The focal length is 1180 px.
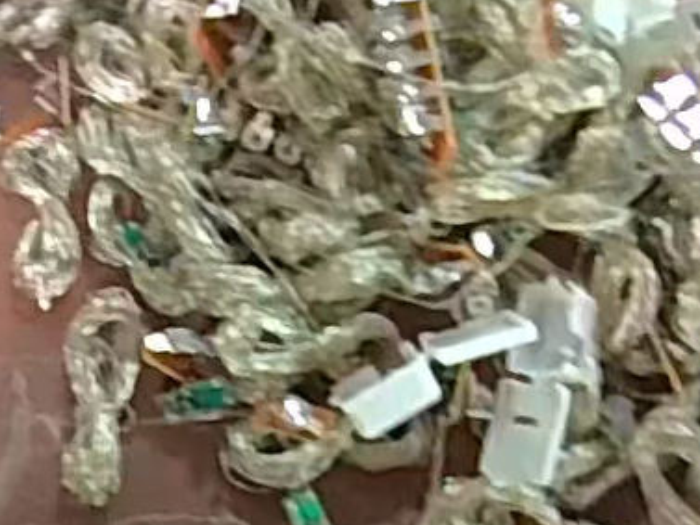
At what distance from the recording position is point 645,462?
0.32m

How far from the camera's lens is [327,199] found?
32.4 centimetres

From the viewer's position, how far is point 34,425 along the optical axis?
33.5cm

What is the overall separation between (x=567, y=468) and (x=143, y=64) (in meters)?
0.18

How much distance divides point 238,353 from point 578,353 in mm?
93

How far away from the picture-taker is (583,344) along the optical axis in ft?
1.09

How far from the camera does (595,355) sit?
333mm

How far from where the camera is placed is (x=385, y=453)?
33.3cm

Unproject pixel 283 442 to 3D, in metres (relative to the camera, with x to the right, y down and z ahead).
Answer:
(-0.019, 0.050, 0.330)

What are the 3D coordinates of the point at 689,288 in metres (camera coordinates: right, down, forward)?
(0.089, 0.007, 0.328)

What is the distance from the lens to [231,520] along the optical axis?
328mm

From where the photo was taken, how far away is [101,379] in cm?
33.4

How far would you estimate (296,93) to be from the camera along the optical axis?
0.33m

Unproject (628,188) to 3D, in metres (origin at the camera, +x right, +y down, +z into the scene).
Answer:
(0.083, -0.023, 0.371)
